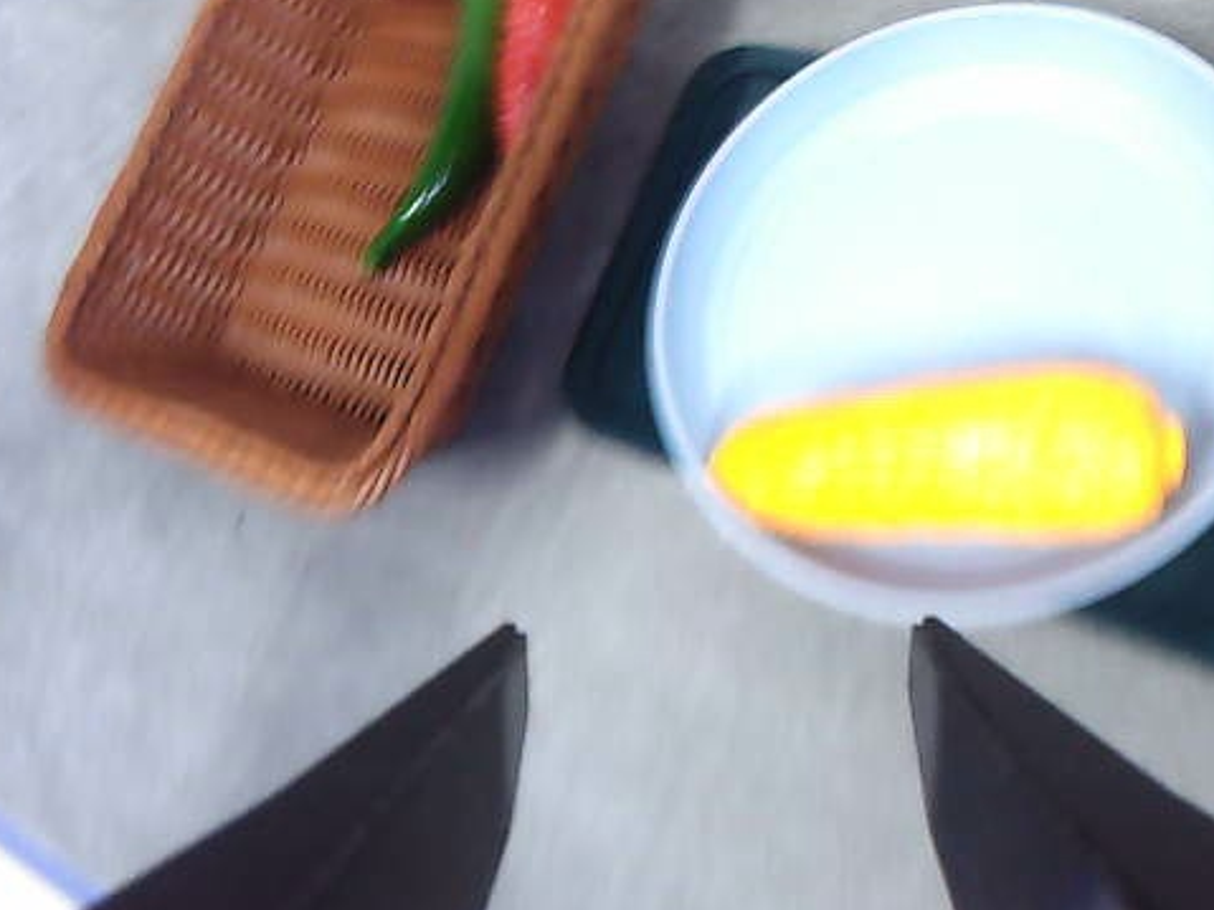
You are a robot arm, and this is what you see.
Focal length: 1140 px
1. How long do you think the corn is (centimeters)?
13.5 centimetres
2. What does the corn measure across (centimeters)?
5.1 centimetres
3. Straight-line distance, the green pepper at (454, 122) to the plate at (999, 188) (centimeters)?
20.9 centimetres
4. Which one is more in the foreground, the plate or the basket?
the plate
